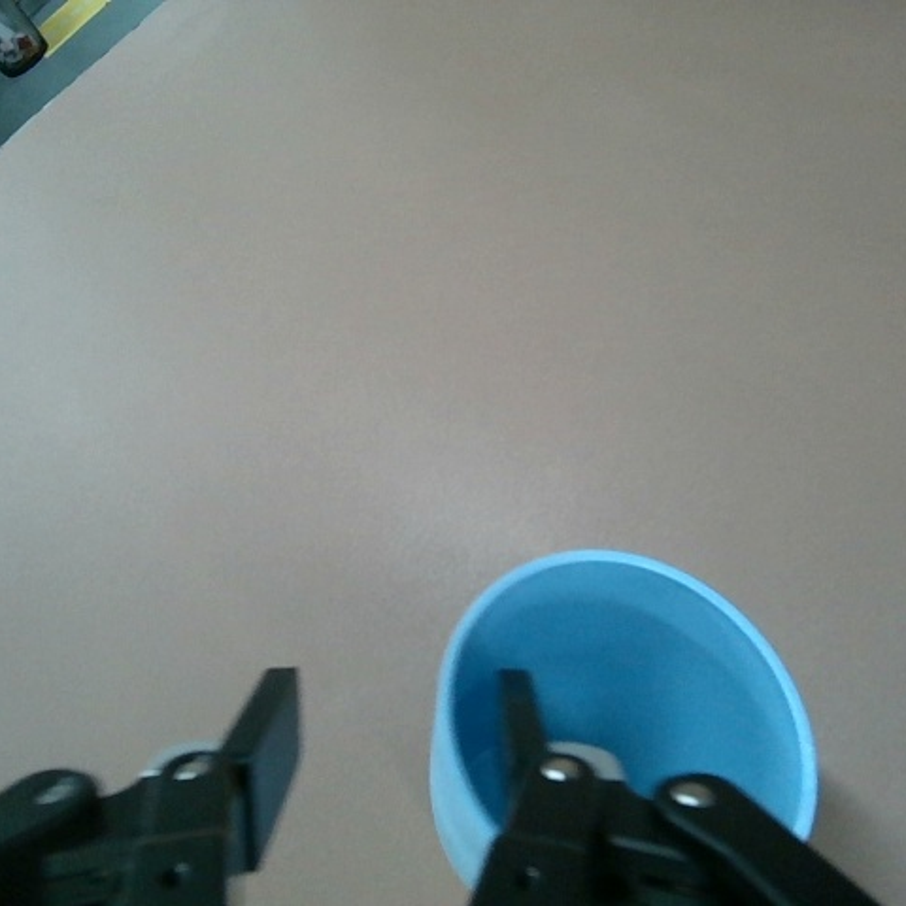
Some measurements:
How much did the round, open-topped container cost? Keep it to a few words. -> Can't tell from the photo
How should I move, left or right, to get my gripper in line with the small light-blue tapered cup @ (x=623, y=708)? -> right
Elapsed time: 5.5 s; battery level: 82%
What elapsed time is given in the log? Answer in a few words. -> 5.5 s
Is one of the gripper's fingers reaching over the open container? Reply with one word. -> Yes
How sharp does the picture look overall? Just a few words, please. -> Somewhat soft and slightly blurry
